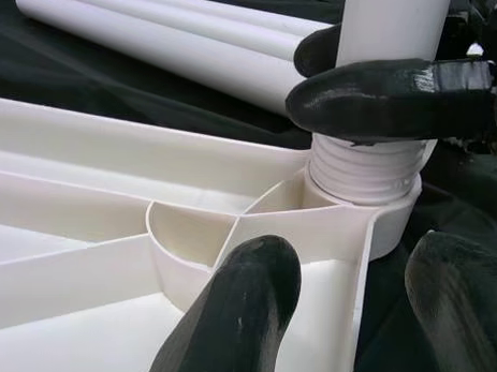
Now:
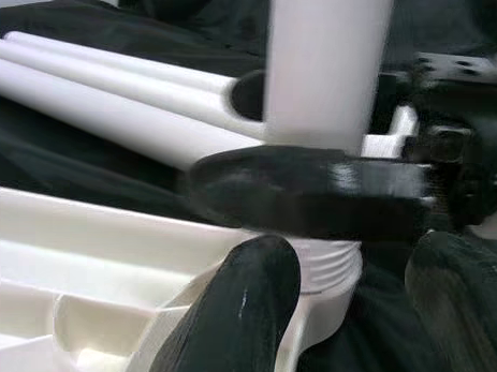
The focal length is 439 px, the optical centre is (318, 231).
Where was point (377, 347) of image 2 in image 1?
hidden
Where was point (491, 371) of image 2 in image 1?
on the gripper
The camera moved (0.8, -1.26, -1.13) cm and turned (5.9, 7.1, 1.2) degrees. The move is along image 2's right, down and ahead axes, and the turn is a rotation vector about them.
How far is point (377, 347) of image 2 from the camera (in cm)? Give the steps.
Same point in image 1: hidden, so can't triangulate
Estimated depth: about 20.1 cm
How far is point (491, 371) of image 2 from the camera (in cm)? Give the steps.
Same point in image 1: it moves with the camera, so can't triangulate
Estimated depth: about 6.2 cm
